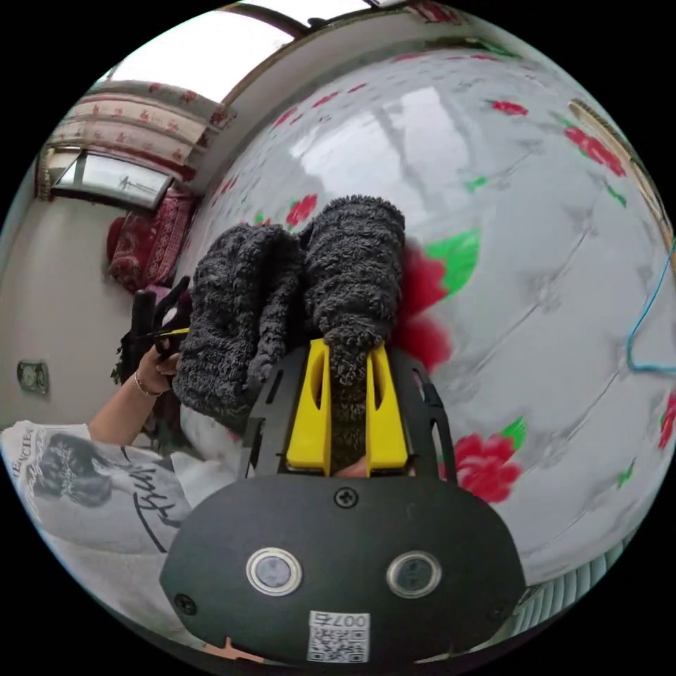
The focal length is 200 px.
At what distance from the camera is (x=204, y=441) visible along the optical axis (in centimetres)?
29.2

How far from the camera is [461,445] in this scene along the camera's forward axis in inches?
4.28
